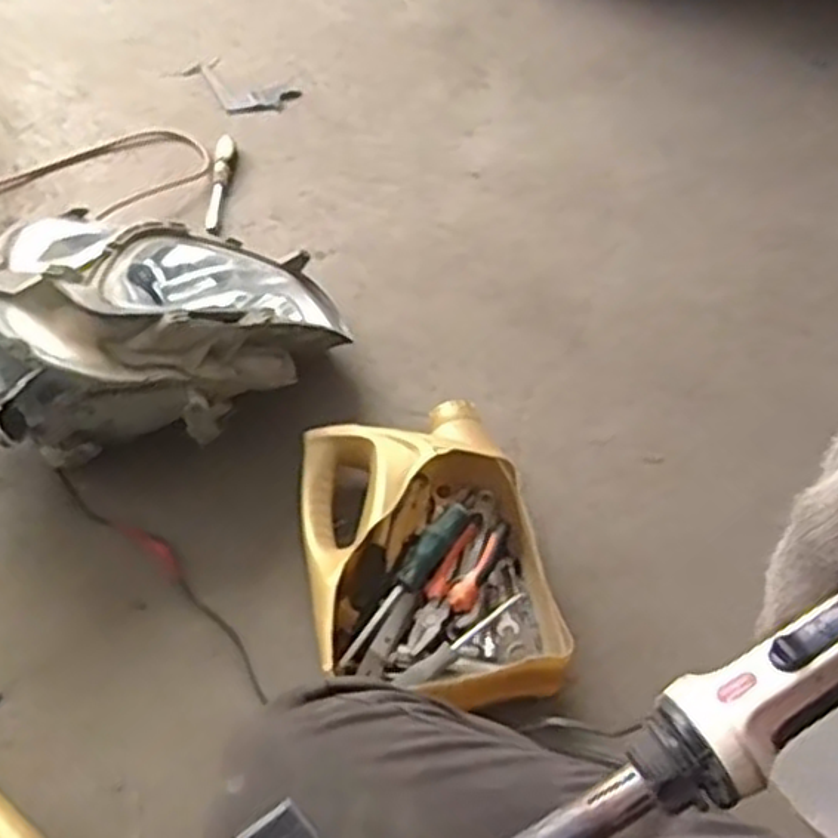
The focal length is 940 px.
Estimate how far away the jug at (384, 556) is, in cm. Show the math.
Endpoints: (455, 400), (457, 707)
Physical span ≈ 28.4 cm
Apparent span = √((457 − 455)² + (707 − 400)²) = 307 px
Distance from the camera = focal length × physical span / apparent span = 940 × 28.4 / 307 = 87.0 cm
